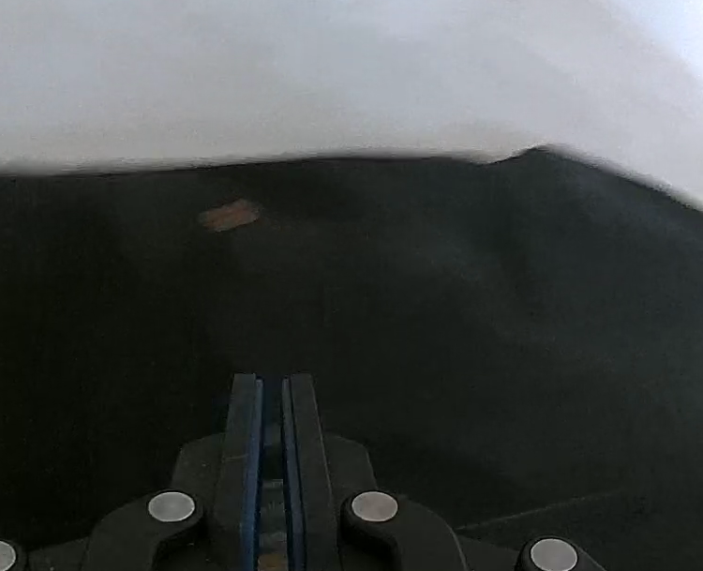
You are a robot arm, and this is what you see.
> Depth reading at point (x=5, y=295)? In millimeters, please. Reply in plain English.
Looking through the camera, point (x=5, y=295) is about 157 millimetres away.
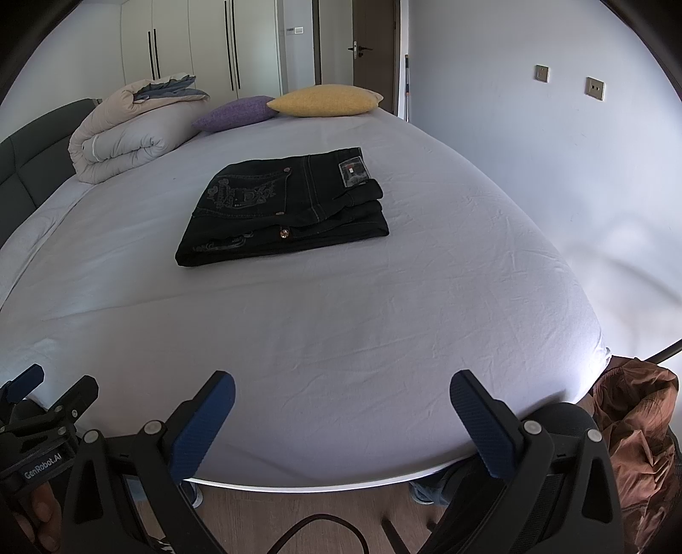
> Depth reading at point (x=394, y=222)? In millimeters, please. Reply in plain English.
Looking through the camera, point (x=394, y=222) is about 331 millimetres away.
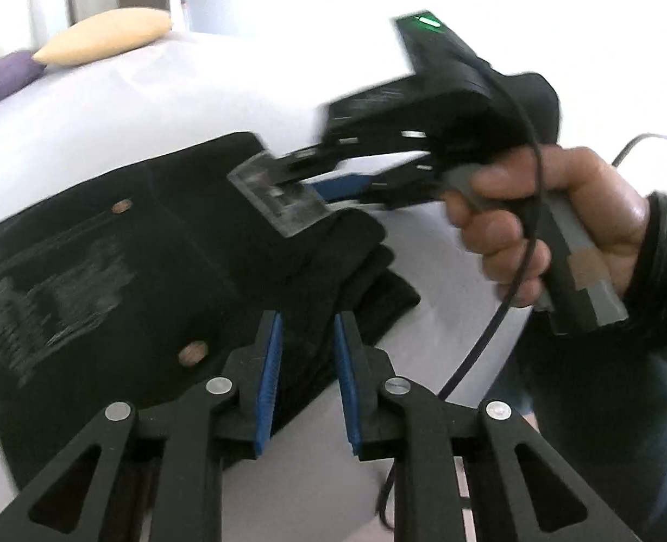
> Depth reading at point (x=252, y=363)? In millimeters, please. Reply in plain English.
Looking through the camera, point (x=252, y=363) is about 89 millimetres away.
